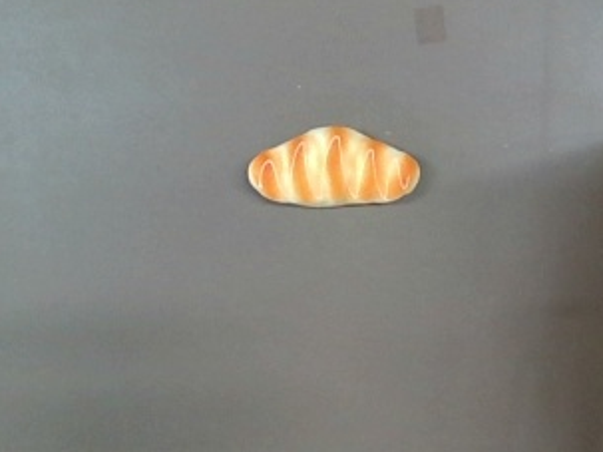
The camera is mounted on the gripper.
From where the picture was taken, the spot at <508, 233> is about 61.9 cm away.
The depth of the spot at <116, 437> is 67.8 cm.
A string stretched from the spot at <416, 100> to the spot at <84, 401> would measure 37.7 cm.
